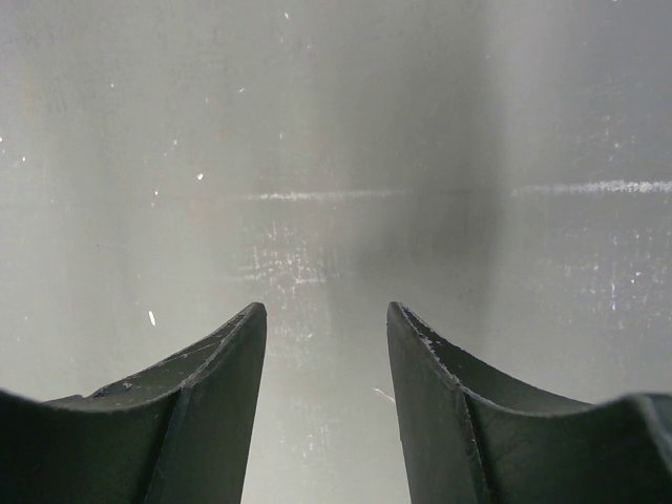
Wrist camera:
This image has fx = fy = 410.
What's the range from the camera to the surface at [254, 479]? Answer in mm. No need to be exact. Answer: 231
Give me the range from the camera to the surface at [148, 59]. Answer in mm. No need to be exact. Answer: 191
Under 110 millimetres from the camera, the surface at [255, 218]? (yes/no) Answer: No
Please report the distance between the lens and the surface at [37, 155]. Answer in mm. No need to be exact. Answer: 236
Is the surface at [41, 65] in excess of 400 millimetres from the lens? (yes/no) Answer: No
